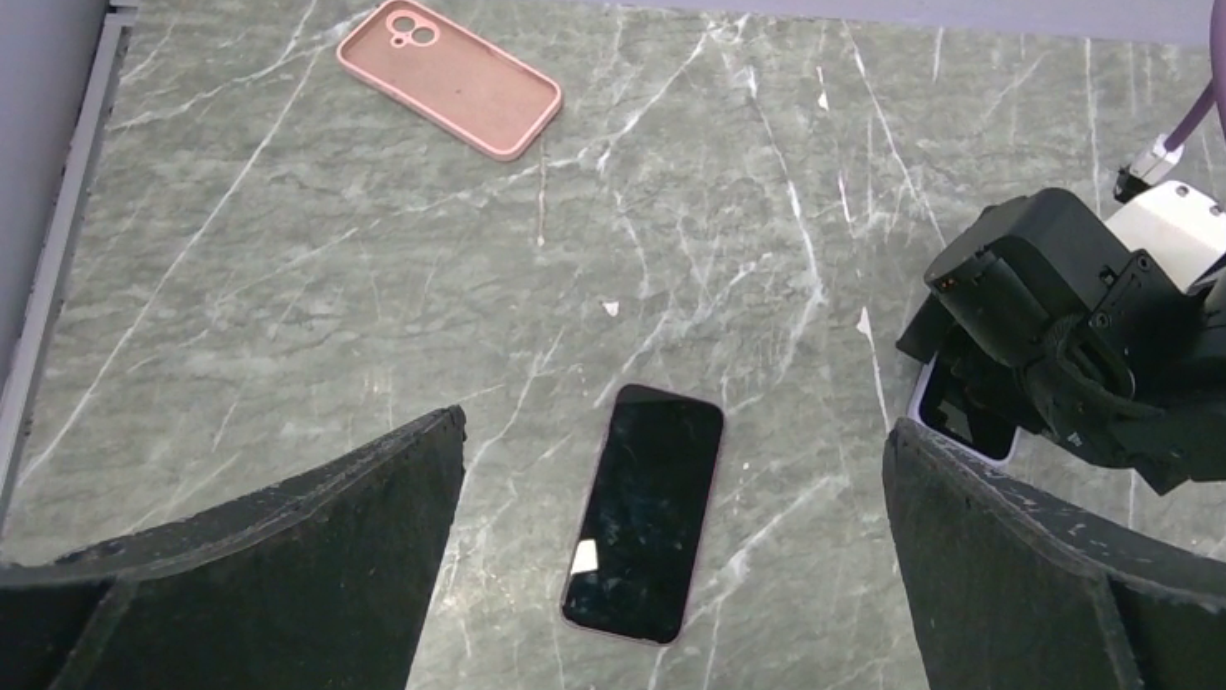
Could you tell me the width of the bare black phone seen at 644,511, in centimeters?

7.0 cm

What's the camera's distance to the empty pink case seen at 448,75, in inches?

20.5 in

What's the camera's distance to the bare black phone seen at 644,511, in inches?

16.8 in

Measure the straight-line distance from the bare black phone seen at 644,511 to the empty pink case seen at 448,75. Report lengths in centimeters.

34.5 cm

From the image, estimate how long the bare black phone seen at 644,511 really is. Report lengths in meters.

0.145 m

